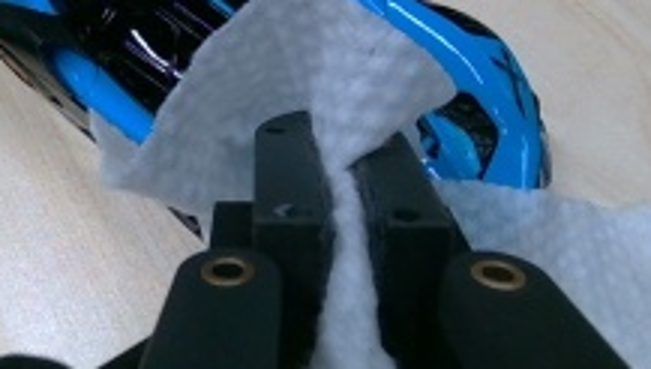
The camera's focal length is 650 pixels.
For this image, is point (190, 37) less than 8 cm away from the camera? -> no
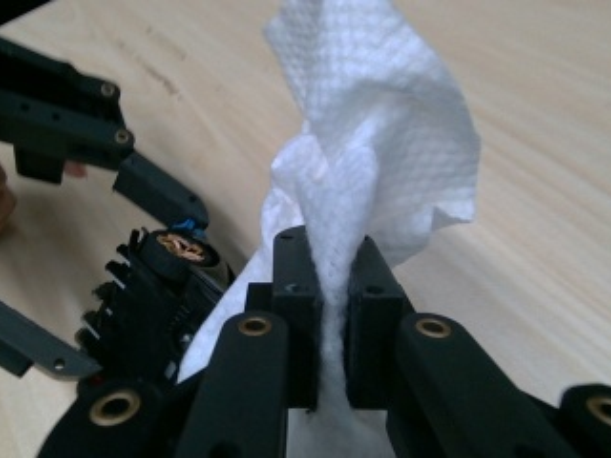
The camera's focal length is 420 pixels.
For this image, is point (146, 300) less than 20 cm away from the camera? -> yes
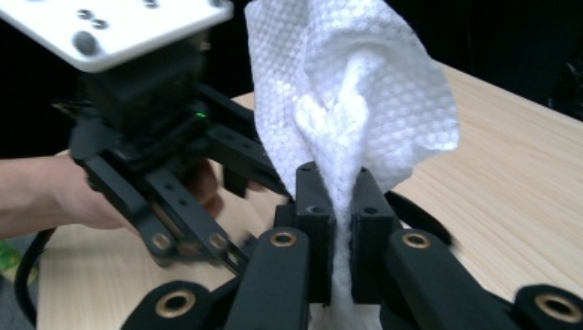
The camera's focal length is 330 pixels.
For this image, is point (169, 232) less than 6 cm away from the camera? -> no
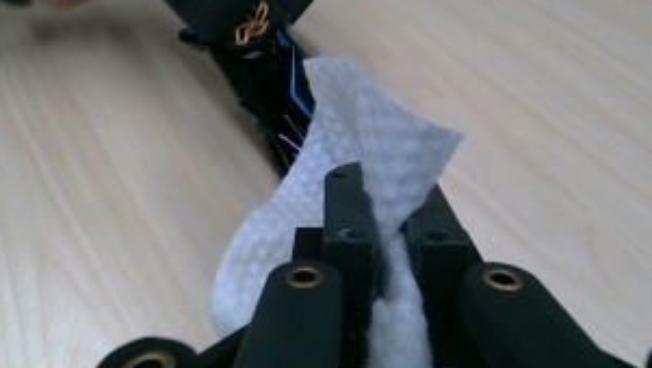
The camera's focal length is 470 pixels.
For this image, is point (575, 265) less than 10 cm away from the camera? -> no
